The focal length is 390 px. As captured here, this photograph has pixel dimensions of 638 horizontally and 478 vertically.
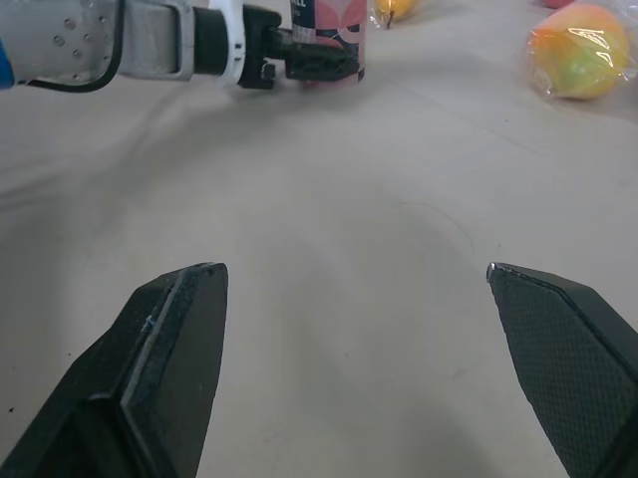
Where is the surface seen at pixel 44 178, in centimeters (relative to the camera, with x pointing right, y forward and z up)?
(-18.9, 26.5, 4.2)

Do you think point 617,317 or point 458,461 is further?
point 458,461

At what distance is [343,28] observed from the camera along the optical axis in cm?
31.7

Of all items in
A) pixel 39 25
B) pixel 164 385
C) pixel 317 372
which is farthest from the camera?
pixel 39 25

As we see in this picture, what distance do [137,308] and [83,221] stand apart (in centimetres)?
19.6

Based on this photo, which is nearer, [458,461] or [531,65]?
[458,461]

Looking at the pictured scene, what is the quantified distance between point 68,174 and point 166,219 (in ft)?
0.320

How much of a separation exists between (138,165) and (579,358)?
0.921 ft

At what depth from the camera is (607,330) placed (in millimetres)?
64

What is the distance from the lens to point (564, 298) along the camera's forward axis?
0.240 ft

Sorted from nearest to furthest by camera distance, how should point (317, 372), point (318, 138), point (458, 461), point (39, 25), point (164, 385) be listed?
1. point (164, 385)
2. point (458, 461)
3. point (317, 372)
4. point (39, 25)
5. point (318, 138)

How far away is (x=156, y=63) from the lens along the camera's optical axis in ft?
0.905

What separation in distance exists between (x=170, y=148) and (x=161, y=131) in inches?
1.18

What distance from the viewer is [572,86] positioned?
316 millimetres

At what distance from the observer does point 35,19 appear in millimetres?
224

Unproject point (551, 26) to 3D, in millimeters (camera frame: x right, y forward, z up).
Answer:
(187, 309, 172)

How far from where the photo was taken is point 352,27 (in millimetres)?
320

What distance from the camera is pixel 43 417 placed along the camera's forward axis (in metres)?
0.054

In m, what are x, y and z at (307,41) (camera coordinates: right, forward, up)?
(-0.010, 0.318, 0.163)

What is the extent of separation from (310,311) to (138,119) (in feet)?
0.820

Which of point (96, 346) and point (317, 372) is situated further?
point (317, 372)

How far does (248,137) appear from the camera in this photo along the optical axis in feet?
0.990

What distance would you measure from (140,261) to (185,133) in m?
0.140
